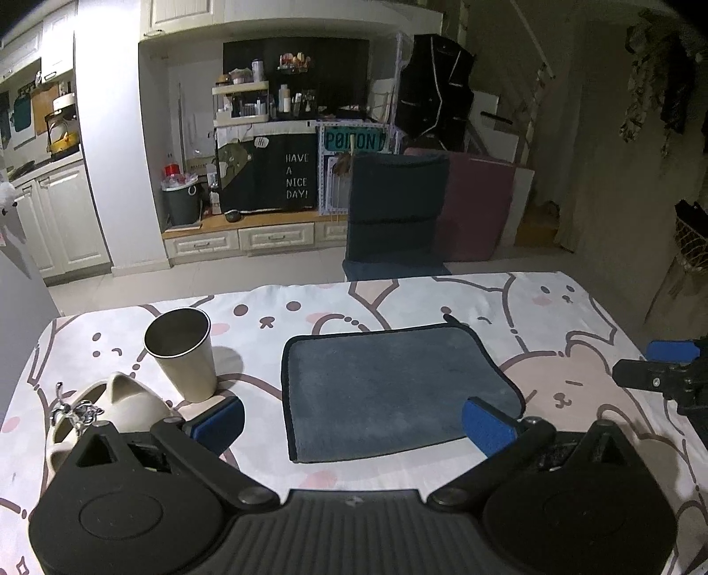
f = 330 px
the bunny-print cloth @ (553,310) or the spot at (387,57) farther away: the spot at (387,57)
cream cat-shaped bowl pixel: (111,412)
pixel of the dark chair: (394,212)
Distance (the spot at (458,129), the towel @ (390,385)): 1.90 metres
